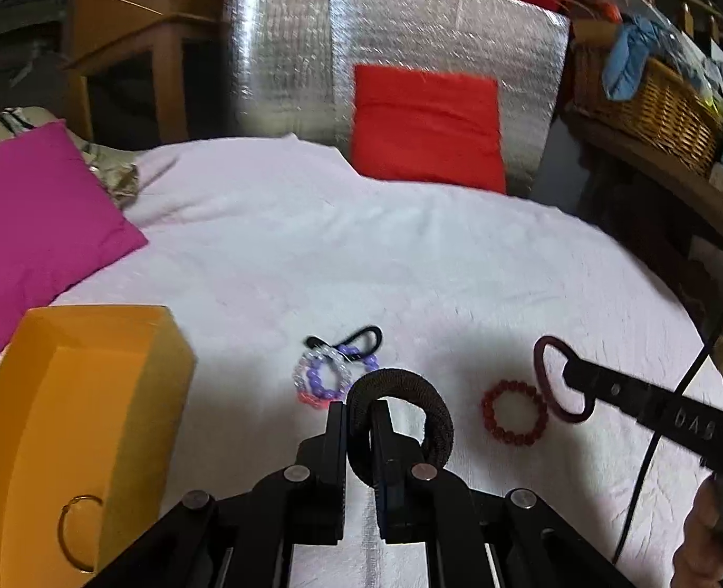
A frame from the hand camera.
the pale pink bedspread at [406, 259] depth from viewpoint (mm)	387
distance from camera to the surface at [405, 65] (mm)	753
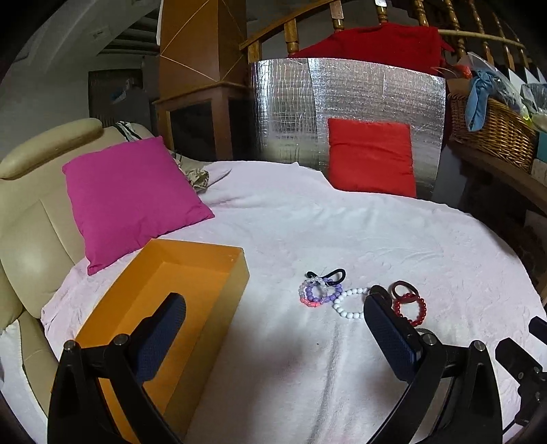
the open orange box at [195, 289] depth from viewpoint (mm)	323
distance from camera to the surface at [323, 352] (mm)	231
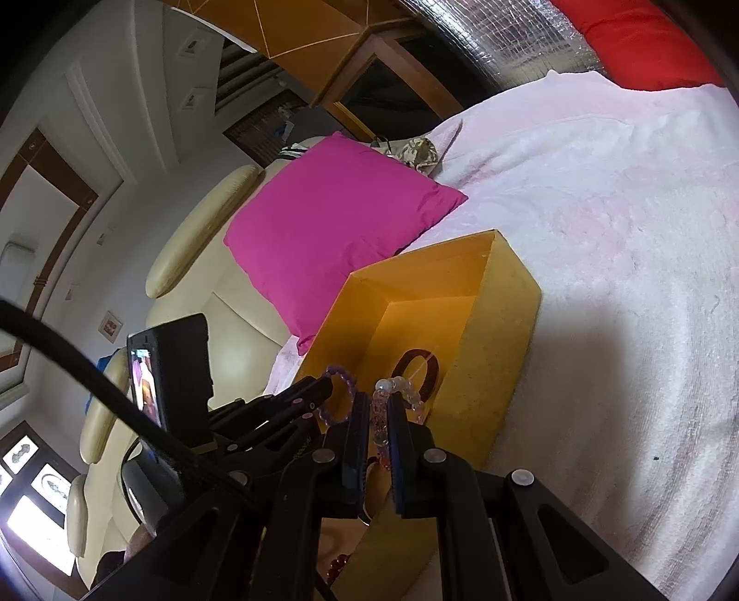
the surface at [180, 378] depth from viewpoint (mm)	96
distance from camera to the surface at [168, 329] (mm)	93
